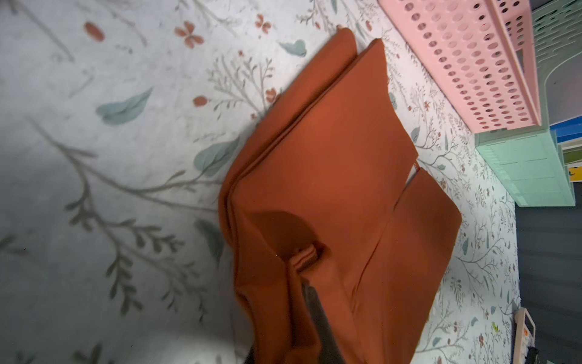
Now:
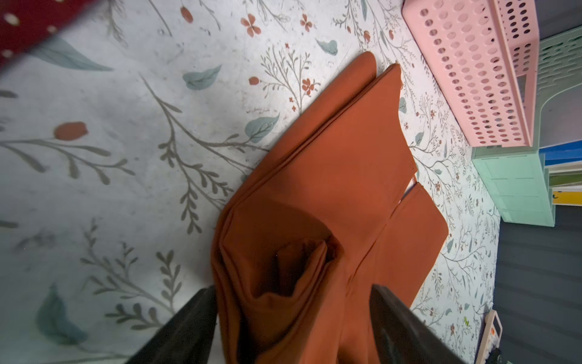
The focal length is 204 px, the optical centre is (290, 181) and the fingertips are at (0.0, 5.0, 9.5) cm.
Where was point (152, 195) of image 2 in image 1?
[60, 275]
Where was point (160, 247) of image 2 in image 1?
[79, 343]
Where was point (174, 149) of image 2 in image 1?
[90, 206]
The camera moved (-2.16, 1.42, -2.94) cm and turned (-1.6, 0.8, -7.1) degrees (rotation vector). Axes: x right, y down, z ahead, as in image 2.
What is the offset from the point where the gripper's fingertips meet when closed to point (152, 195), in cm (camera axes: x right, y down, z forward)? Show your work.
Match in image 1: (60, 275)
Lens distortion: small
Without the rotation = (60, 275) rotated by (1.6, -0.8, 7.1) degrees = (46, 240)
Parallax in x = 46 - 152 = -106 px
Pixels from centre = 46 - 290 = -244 px
Depth = (focal length · move right - pixels from centre · move ahead) / parallax = (204 · (-2.16) - (-244) · (-2.94)) / (-106) = (-440.64 - 717.36) / (-106) = -1158 / (-106) = 10.9 cm
Right of the camera = (x - centre x) · depth / focal length = (152 - 290) · 10.9 / 204 = -7.4 cm
Down from the camera = (y - centre y) · depth / focal length = (195 - 181) · 10.9 / 204 = 0.7 cm
From the fingertips = (right, down, depth) - fingertips = (-7.4, 0.7, 10.9) - (0.0, 5.0, 9.5) = (-7.4, -4.3, 1.4) cm
Between the fingers? no
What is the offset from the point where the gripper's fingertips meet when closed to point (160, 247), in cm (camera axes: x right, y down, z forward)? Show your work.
Match in image 1: (79, 343)
Lens distortion: small
Without the rotation = (79, 343) rotated by (1.6, -0.8, 7.1) degrees = (59, 309)
Parallax in x = 59 - 160 = -101 px
Pixels from centre = 59 - 290 = -231 px
Depth = (focal length · move right - pixels from centre · move ahead) / parallax = (204 · (-2.16) - (-231) · (-2.94)) / (-101) = (-440.64 - 679.14) / (-101) = -1119.78 / (-101) = 11.1 cm
Right of the camera ≈ -7.1 cm
Down from the camera ≈ 3.4 cm
From the fingertips = (right, down, depth) - fingertips = (-7.1, 3.4, 11.1) - (0.0, 5.0, 9.5) = (-7.1, -1.6, 1.6) cm
Between the fingers? no
